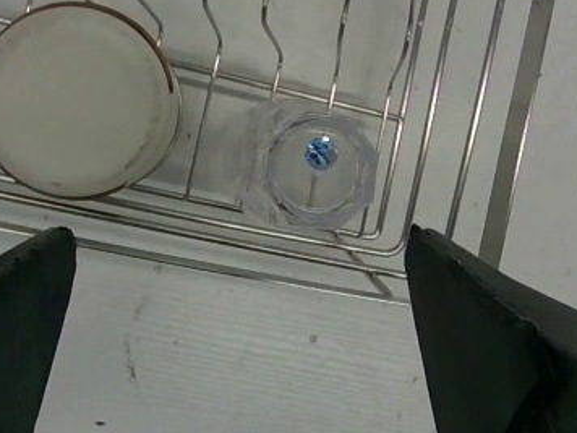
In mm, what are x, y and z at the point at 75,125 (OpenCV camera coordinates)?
(-71, -30, 208)

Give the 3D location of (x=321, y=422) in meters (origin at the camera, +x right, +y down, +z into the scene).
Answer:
(0.018, 0.112, 0.357)

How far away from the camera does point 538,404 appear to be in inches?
3.39

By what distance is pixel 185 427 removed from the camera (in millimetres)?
340

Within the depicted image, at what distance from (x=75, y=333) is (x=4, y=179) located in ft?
0.280

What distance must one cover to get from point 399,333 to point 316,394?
57 millimetres

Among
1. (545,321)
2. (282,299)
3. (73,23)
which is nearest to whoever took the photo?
(545,321)

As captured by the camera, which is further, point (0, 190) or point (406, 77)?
point (406, 77)

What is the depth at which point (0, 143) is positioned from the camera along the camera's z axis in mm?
205

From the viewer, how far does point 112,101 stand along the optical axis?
0.209m

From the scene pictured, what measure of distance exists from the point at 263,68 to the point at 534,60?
0.461ft

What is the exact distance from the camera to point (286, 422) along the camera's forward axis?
352 mm

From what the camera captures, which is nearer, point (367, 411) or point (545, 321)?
point (545, 321)

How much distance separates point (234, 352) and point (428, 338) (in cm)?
22.3

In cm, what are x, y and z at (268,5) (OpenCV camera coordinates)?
(-1.1, -11.3, 33.1)

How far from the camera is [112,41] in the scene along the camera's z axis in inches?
8.16

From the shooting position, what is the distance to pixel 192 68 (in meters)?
0.323

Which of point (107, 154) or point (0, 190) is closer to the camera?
point (107, 154)

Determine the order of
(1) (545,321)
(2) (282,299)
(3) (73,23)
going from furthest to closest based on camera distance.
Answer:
(2) (282,299)
(3) (73,23)
(1) (545,321)

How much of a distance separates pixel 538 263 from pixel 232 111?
0.202m

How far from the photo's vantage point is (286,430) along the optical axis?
353 millimetres

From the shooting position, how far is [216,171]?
0.332 meters

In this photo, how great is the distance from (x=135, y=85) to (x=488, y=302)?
0.149 meters
